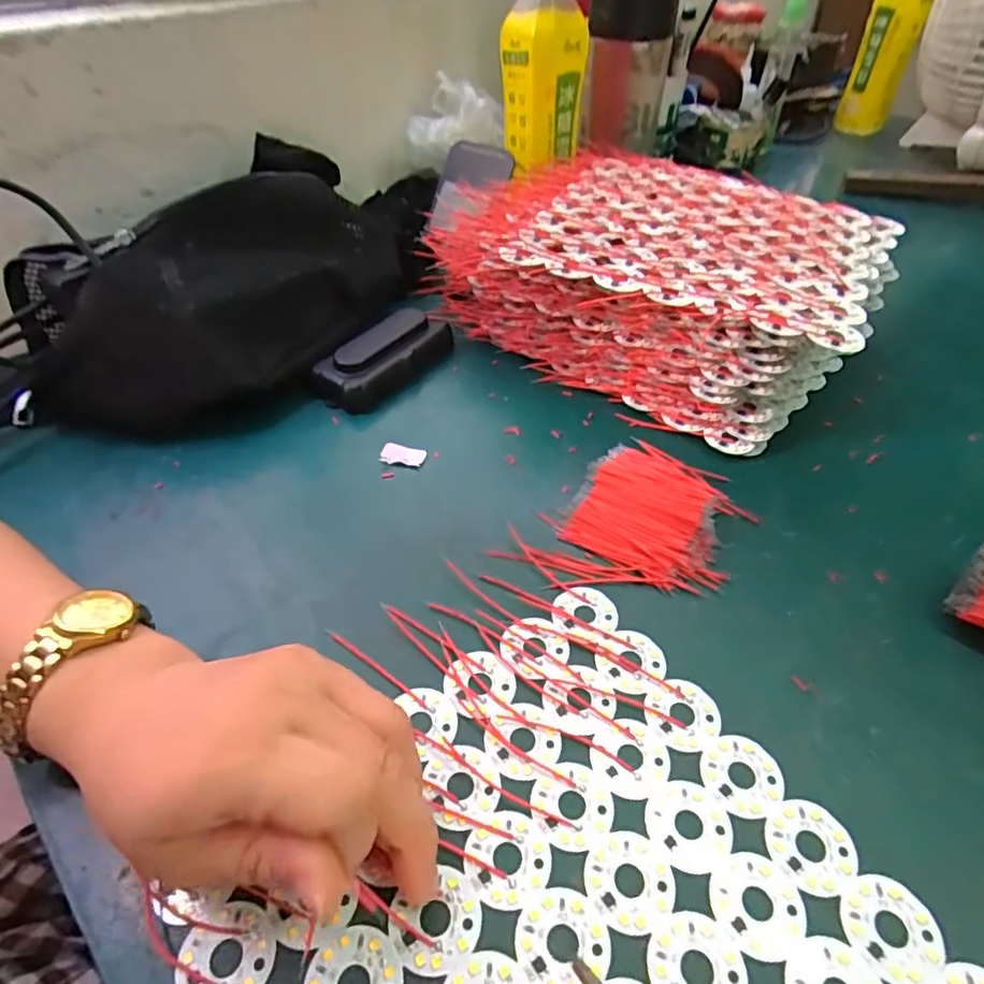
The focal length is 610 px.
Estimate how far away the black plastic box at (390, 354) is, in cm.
42.8
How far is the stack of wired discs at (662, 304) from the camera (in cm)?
46.0
